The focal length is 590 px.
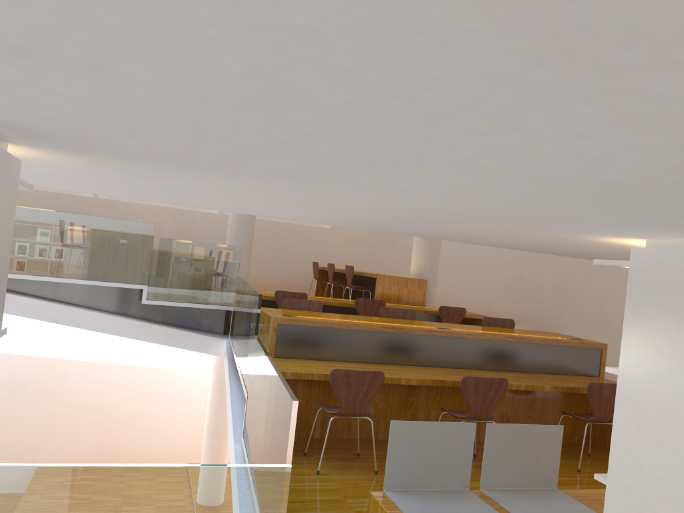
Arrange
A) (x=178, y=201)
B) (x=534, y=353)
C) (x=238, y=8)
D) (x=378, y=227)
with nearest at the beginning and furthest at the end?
(x=238, y=8) → (x=178, y=201) → (x=378, y=227) → (x=534, y=353)

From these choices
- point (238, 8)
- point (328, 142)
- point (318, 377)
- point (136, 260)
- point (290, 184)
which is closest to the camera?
point (238, 8)

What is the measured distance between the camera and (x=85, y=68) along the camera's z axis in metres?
0.62

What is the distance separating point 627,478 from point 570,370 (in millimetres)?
3951

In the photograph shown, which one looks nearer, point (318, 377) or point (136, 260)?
point (318, 377)

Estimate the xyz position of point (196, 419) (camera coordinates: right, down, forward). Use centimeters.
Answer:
(-273, 305, 1107)

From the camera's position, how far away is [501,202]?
129cm

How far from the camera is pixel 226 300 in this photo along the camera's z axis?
24.8 ft

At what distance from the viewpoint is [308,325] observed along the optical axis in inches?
183

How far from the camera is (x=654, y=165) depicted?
0.77m

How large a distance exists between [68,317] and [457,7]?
7274mm

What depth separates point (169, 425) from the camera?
10.9 m

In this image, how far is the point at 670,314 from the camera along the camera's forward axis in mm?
1616

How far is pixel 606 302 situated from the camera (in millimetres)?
7523

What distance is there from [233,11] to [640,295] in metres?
1.63

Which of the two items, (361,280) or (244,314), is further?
(361,280)

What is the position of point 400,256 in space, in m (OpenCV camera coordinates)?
(1.21, 0.01, 12.25)

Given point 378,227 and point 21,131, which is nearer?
point 21,131

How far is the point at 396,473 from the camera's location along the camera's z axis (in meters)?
2.81

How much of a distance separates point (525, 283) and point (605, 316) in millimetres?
1784

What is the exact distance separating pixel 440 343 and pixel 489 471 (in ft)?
6.82

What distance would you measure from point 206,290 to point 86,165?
6.12 meters

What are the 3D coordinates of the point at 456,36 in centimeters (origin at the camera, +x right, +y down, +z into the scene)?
(8, -16, 43)
